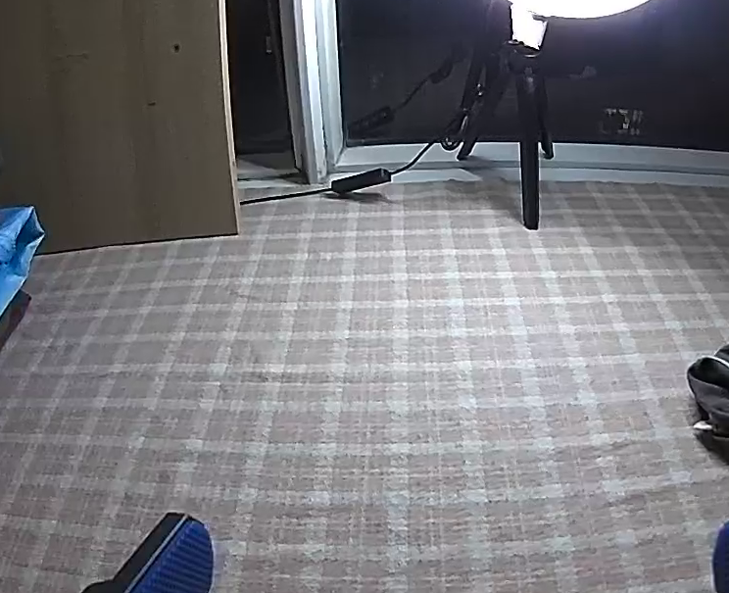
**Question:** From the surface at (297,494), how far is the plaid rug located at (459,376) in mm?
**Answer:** Just about 150 mm.

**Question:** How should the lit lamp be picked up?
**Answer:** By its stand, keeping the cord clear

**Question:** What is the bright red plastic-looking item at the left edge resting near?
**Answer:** The plastic-looking item at the left edge is blue, not red, and it is near the wooden panel.

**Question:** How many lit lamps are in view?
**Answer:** One

